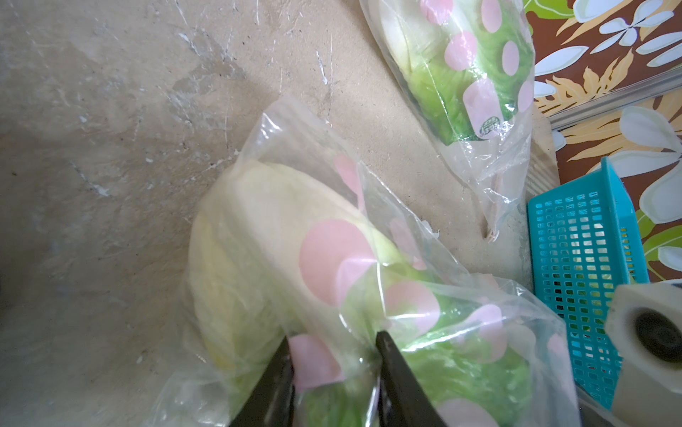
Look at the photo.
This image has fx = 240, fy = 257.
For the longest reach from an image edge to the bagged cabbage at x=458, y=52, should the arm enter from the left or right edge? left
If the bagged cabbage were pushed farther away from the gripper in the camera view, which side of the gripper would it end up on, right or left? right
